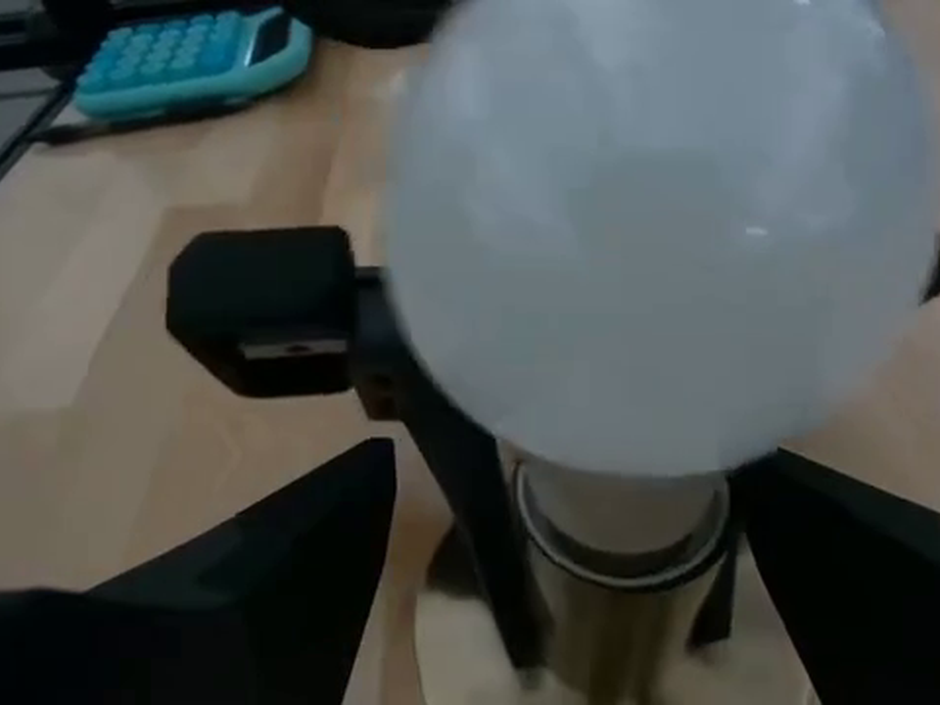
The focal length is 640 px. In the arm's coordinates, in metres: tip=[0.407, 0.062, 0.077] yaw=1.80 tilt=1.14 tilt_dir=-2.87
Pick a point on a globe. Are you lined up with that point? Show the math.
Globe: at (655, 234)
Spot straight below the gripper: (572, 649)
Offset right in the image ≈ 0.008 m
Offset up in the image ≈ -0.015 m, ignoring height (the point only appears above the landing spot because of the viewpoint)
Image right, in the arm's axes = (cos(yaw), sin(yaw)) = (cos(1.80), sin(1.80)) = (-0.227, 0.974)
Image up, in the arm's axes = (-sin(yaw), cos(yaw)) = (-0.974, -0.227)
Move = offset right × image right + offset up × image up = 0.008 × (-0.227, 0.974) + (-0.015) × (-0.974, -0.227) = (0.013, 0.011) m
Target = tip + move = (0.407, 0.062) + (0.013, 0.011) = (0.420, 0.073) m
Distance to move = √(0.013² + 0.011²) = 0.017 m
Lined up (within 0.02 m)? 0.017 < 0.02, so yes
